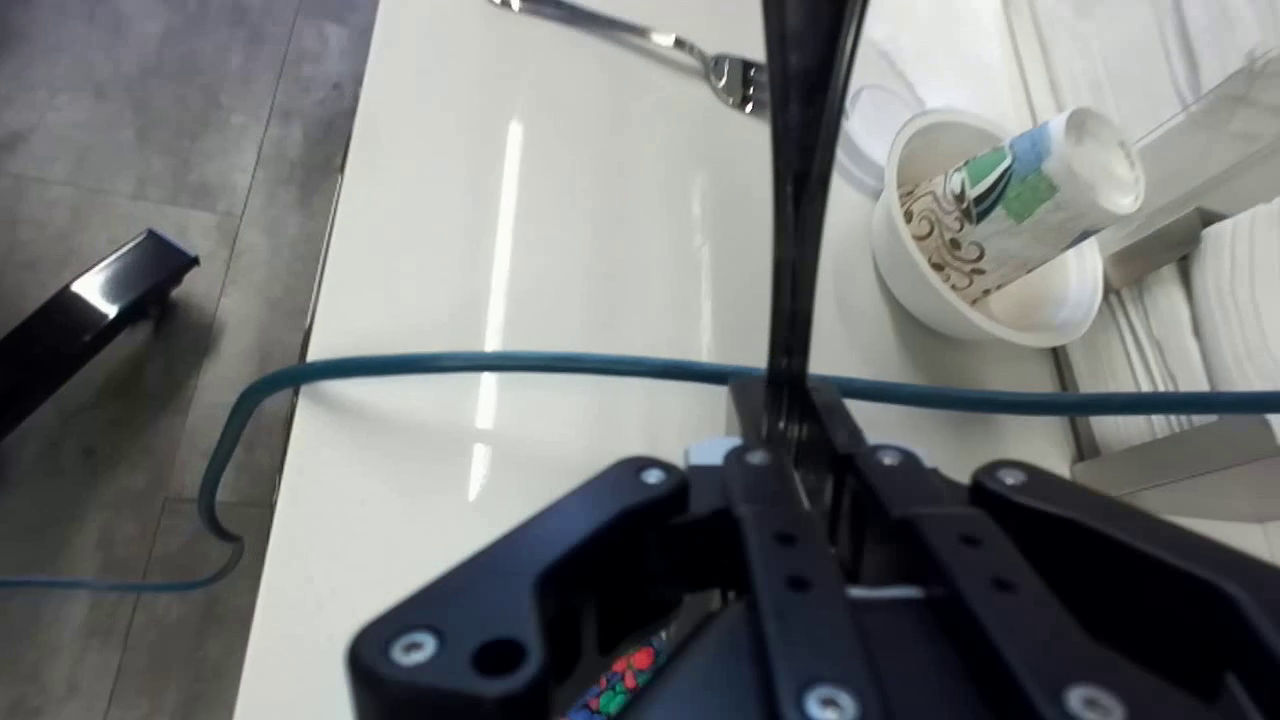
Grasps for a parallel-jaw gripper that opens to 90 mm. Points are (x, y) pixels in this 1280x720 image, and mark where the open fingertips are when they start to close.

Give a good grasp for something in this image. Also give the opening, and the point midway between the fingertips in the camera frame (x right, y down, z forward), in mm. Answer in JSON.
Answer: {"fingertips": [[486, 414], [494, 348]], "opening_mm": 30, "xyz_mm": [-64, 8, 302]}

